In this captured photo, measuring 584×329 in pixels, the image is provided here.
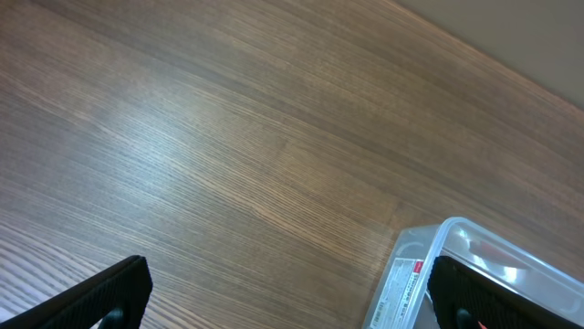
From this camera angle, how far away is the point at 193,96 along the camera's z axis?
0.36m

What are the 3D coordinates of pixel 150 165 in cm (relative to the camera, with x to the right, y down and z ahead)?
(-16.3, 0.0, 33.8)

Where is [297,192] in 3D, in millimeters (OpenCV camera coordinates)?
(7, 32, 361)

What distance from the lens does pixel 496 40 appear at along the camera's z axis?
0.44 metres

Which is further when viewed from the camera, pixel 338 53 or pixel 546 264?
pixel 338 53

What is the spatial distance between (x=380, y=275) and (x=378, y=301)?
0.03 m

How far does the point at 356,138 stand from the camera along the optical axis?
1.279 ft

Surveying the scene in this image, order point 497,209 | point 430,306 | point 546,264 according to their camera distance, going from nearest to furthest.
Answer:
point 546,264, point 430,306, point 497,209

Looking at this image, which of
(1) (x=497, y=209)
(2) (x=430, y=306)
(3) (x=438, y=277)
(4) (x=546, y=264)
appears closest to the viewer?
(3) (x=438, y=277)

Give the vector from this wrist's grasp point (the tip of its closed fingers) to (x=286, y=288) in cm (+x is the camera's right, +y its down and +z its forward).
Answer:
(-0.6, 10.5, 24.1)

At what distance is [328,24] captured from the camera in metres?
0.42

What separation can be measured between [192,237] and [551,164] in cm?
51.5

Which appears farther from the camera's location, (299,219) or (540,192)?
(540,192)

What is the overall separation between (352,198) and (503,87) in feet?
1.01

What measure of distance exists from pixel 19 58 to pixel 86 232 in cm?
21.7

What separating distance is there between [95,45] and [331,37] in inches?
11.92

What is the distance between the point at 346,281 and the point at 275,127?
20.4cm

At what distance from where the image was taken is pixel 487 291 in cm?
6.9

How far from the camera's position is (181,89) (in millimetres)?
363

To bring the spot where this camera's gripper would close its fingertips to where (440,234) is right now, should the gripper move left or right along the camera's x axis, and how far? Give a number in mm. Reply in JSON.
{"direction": "right", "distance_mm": 142}

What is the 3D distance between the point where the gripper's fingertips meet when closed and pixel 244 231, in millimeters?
255

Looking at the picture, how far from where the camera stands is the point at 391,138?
1.308 ft

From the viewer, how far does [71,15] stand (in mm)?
359

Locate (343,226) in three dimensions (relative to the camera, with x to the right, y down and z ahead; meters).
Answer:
(0.063, 0.073, 0.362)

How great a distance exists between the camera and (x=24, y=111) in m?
0.33

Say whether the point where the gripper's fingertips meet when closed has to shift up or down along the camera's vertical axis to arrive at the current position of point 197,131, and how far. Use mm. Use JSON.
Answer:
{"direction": "up", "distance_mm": 76}
